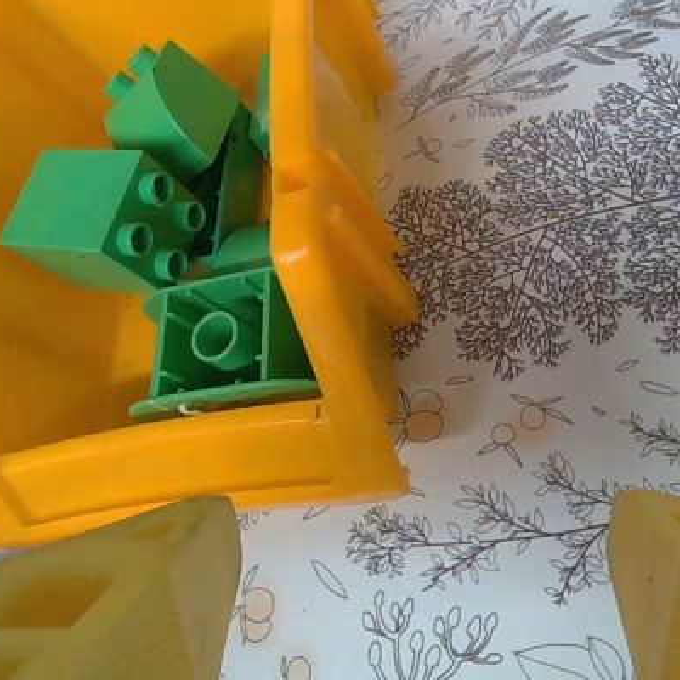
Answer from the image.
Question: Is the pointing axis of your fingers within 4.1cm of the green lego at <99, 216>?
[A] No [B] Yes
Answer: [A] No

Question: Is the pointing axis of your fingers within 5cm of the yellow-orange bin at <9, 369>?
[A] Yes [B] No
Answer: [B] No

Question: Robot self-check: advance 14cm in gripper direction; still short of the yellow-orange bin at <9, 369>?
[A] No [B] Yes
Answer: [A] No

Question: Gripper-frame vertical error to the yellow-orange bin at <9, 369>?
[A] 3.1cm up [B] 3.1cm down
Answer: [B] 3.1cm down

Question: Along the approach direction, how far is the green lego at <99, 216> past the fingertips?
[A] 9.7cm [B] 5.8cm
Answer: [A] 9.7cm

